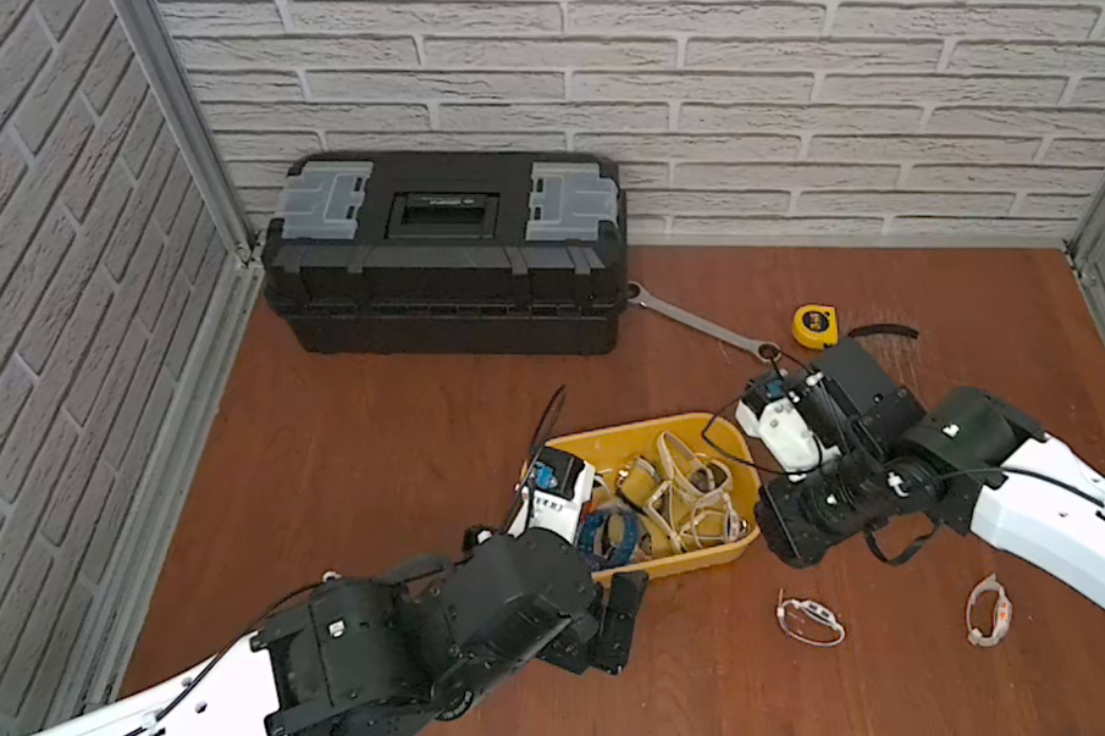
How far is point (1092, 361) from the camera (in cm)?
111.0
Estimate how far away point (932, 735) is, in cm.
83.3
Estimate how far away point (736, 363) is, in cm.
110.8
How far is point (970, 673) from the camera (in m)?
0.867
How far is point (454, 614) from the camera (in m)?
0.494
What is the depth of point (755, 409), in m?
0.735
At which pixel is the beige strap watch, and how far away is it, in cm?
(696, 490), 95.4 cm
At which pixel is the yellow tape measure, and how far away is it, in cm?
(815, 325), 111.0 cm
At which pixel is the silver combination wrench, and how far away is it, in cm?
(639, 294), 116.2 cm
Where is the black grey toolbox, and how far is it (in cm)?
(402, 252), 97.8 cm
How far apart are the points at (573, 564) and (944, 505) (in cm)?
23.3
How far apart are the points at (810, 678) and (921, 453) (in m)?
0.415
